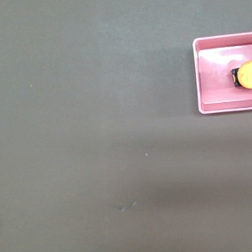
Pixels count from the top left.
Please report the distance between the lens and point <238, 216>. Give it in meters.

0.553

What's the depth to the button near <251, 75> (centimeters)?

44.5

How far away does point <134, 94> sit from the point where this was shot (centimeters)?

56.3

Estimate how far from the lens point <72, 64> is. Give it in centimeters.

57.5

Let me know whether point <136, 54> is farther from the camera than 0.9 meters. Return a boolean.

false

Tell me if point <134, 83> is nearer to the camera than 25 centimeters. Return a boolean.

false

